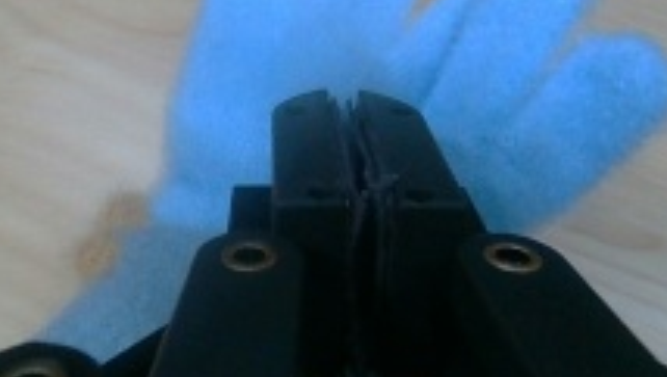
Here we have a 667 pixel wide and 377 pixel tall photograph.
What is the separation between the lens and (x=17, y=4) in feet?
0.847

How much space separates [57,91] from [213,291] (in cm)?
20.2

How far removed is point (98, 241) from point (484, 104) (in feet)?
0.418

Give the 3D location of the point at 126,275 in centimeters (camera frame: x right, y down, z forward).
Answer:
(-6.3, 2.6, 20.5)

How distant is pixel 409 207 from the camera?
0.076m

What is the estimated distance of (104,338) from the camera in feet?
0.638

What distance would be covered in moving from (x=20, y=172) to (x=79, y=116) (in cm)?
2.8

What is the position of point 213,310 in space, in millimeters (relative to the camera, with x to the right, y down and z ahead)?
(-11, 11, 62)

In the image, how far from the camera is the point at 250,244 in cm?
7.1

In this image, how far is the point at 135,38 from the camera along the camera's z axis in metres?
0.252

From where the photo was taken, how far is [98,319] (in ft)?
0.652

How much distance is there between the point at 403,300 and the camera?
7.9cm

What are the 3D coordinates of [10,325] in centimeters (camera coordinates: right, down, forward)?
(-9.8, 4.2, 20.2)

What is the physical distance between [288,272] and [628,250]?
0.180 metres

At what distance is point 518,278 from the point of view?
0.069 meters

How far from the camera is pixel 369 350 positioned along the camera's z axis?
84 mm
